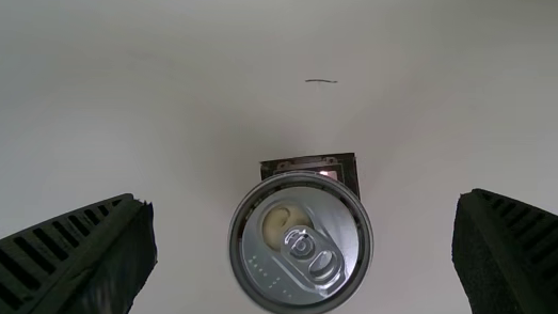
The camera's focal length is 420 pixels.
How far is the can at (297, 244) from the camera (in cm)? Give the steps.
Real size: about 5.5 cm
Edge pixels: (228, 244), (372, 244)
Size in pixels = 372 - 228 = 144 px
Distance from the camera = focal length * real size / size in pixels = 420 * 5.5 / 144 = 16.0 cm
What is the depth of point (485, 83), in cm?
31.9
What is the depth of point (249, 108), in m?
0.309
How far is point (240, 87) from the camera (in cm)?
31.0
